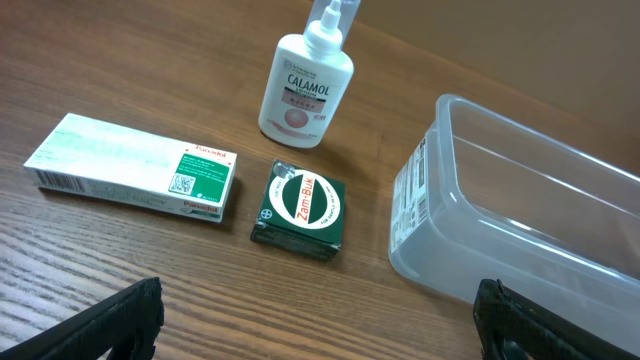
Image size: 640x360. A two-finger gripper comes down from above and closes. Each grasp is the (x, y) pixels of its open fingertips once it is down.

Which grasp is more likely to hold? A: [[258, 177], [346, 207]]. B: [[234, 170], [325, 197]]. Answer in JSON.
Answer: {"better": "A", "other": "finger_hits_object"}

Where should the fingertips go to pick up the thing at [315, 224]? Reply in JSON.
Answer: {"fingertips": [[257, 184], [344, 217]]}

